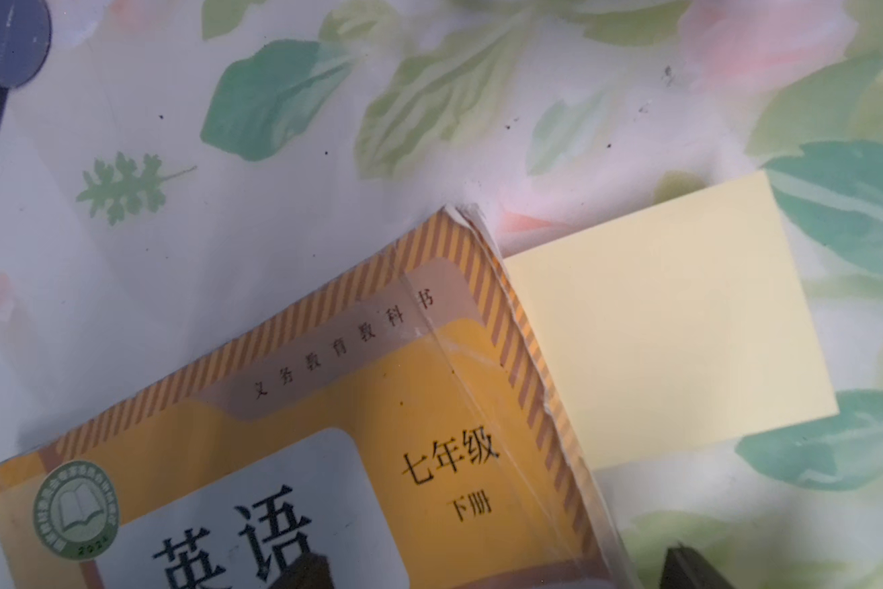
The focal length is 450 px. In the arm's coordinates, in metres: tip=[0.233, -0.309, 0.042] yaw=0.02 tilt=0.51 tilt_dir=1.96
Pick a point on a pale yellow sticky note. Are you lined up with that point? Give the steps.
Pale yellow sticky note: pixel (665, 302)
Going straight down, the gripper lands at: (517, 498)
Gap right in the picture ≈ 0.037 m
Gap up in the picture ≈ 0.047 m
Picture right, in the arm's axes = (cos(yaw), sin(yaw)) = (cos(0.02), sin(0.02)) = (1.000, 0.020)
Picture up, in the arm's axes = (-sin(yaw), cos(yaw)) = (-0.020, 1.000)
Move = gap right * picture right + gap up * picture up = 0.037 * (1.000, 0.020) + 0.047 * (-0.020, 1.000) = (0.036, 0.048) m
New position = tip + move = (0.233, -0.309) + (0.036, 0.048) = (0.269, -0.261) m
Distance to move = sqrt(0.036^2 + 0.048^2) = 0.060 m
Lined up (within 0.02 m)? 0.060 >= 0.02, so no
